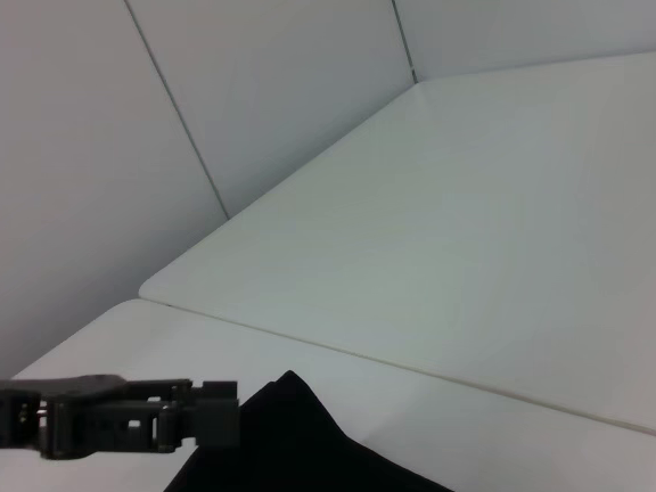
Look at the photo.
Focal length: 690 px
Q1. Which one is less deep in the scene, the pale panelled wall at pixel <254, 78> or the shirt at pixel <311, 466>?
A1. the shirt

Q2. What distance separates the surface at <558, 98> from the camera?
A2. 82.7 cm

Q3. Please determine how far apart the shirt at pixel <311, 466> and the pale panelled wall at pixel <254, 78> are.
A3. 59.7 cm

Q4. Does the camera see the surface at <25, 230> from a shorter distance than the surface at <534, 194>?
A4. no

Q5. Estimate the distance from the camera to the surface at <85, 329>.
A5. 73.4 cm

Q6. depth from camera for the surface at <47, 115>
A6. 74.7 cm

